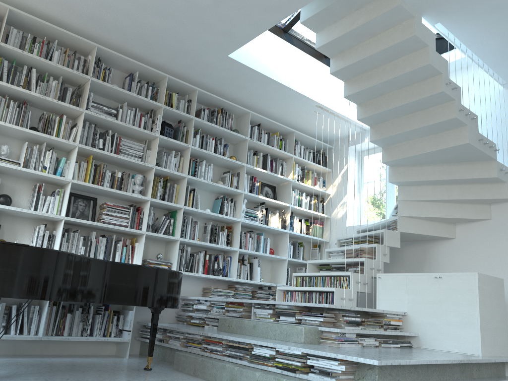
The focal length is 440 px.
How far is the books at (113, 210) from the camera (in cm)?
469.9
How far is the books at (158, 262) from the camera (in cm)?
486.9
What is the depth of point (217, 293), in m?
5.39
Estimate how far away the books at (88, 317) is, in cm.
433.8
